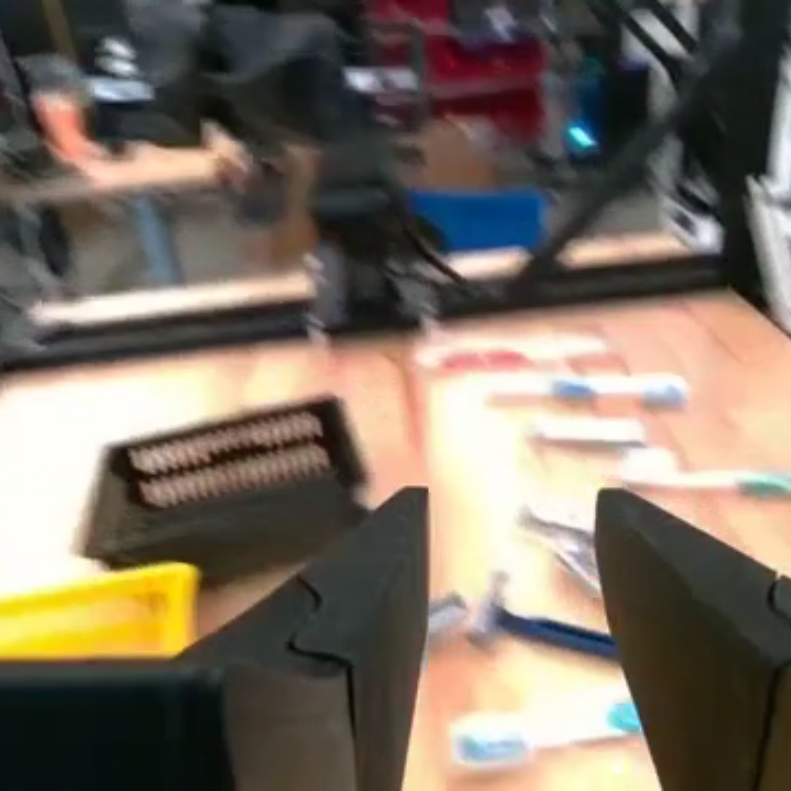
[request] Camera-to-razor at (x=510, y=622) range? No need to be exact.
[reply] ~364 millimetres
